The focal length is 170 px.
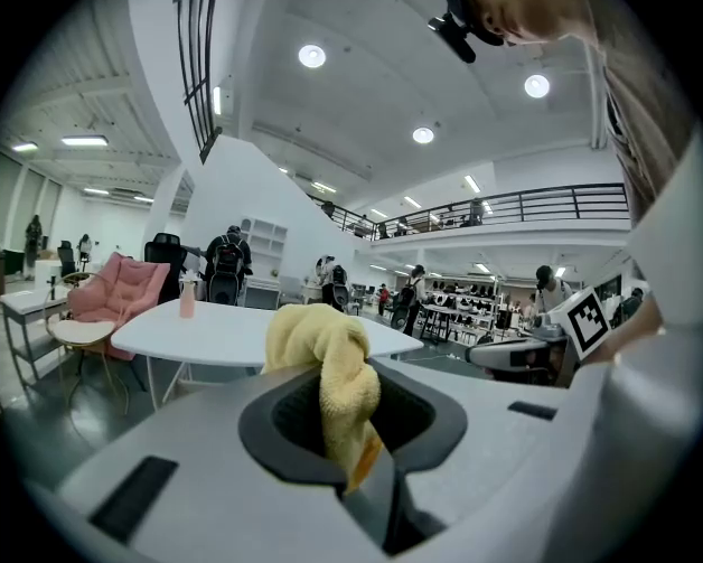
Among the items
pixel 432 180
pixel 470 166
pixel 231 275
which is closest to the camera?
pixel 231 275

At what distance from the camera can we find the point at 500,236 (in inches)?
118.02

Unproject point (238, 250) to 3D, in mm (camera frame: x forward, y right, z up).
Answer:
(1835, -1384, 384)

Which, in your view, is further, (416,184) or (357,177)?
(357,177)

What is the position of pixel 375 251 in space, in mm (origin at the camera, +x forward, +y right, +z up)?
(6552, 949, 1192)

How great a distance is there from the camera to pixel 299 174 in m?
7.130

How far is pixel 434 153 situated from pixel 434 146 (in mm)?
271

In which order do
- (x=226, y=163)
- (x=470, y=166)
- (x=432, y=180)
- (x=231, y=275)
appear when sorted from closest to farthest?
(x=231, y=275) < (x=226, y=163) < (x=470, y=166) < (x=432, y=180)

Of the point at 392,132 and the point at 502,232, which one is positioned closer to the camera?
the point at 502,232

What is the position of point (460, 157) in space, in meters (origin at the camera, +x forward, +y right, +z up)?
(3.935, 3.351, 3.781)

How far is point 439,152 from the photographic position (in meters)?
4.271

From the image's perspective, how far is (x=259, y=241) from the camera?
3.094 m

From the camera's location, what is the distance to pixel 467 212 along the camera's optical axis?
4.163m

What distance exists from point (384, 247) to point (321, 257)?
290.4cm

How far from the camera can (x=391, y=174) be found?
6.180 m

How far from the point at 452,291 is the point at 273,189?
193.43 inches

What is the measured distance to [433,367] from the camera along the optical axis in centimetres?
216.0

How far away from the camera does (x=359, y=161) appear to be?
6.043 metres

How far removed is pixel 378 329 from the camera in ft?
3.057

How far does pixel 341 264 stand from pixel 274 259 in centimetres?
184.1

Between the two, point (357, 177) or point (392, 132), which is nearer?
point (392, 132)

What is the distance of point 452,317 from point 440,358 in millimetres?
2136

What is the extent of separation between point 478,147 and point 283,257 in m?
6.043
